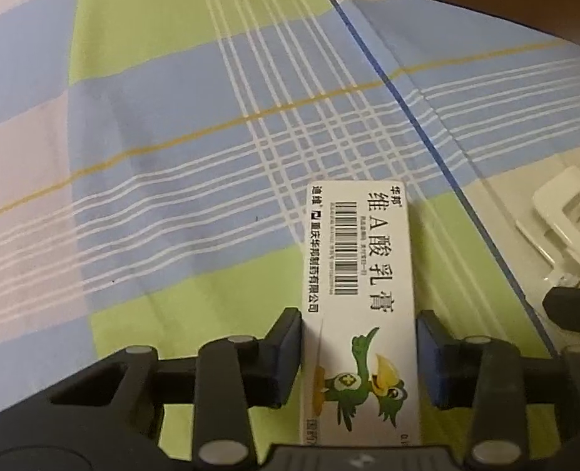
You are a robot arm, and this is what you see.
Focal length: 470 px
Question: Of pixel (183,418) and the green bird at (354,395), which one is farther from the camera?
Answer: Pixel (183,418).

Question: Quick one: depth of the checked blue-and-green tablecloth at (154,90)?
Answer: 24.8 cm.

Question: Pixel (99,77) and pixel (545,423): which of them is farther from the lens?
Answer: Pixel (99,77).

Question: How far does pixel (462,212) lie from the point of view of this shot?
Answer: 19.5 cm.

Question: how far is the green bird at (354,395) from the checked blue-and-green tablecloth at (154,90) in real life
Answer: 19.5 cm.

